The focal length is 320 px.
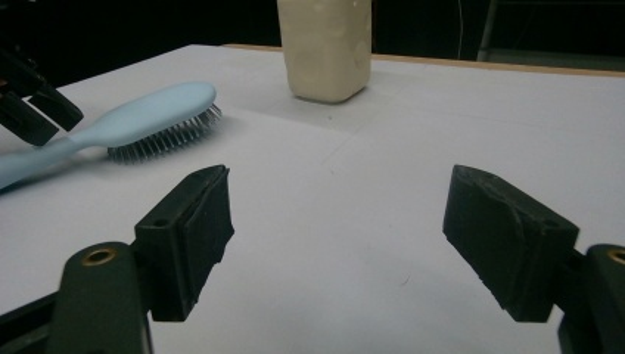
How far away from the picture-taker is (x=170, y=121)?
0.285 m

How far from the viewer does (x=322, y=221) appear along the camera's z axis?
0.206 metres

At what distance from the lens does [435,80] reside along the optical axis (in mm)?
392

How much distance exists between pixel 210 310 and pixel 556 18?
5.580ft

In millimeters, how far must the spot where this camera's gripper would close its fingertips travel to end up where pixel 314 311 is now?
71

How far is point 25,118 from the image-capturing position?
247 mm

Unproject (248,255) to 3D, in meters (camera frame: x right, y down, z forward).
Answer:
(-0.037, 0.046, 0.187)

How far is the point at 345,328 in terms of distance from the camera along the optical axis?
0.483 feet

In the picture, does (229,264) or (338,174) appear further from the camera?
(338,174)

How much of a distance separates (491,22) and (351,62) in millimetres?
1368

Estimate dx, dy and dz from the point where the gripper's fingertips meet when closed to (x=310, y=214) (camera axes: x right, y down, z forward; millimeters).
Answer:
(-10, 16, 100)

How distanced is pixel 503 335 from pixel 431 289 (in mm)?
34

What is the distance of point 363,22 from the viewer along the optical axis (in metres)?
0.326

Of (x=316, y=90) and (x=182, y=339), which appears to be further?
(x=316, y=90)

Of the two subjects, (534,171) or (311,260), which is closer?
(311,260)

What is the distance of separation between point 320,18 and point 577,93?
27.0 cm

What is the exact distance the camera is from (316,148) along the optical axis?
0.282 m

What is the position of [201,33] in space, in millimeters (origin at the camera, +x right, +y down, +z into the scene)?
(-465, -613, 1346)

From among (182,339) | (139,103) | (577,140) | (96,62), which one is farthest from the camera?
(96,62)

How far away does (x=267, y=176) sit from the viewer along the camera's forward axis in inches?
9.99

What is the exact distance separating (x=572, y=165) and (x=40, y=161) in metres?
0.420

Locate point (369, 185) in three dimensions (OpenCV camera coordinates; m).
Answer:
(0.042, 0.005, 0.232)

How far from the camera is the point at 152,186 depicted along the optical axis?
258 mm

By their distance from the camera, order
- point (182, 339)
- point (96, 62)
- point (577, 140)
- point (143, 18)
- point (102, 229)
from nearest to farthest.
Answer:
point (182, 339) → point (102, 229) → point (577, 140) → point (96, 62) → point (143, 18)

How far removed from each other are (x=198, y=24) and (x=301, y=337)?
144.9 cm

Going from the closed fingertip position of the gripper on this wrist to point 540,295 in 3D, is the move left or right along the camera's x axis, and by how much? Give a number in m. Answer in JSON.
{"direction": "right", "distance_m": 0.044}

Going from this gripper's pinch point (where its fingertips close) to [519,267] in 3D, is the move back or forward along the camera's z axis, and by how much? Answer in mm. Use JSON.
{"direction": "back", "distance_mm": 39}
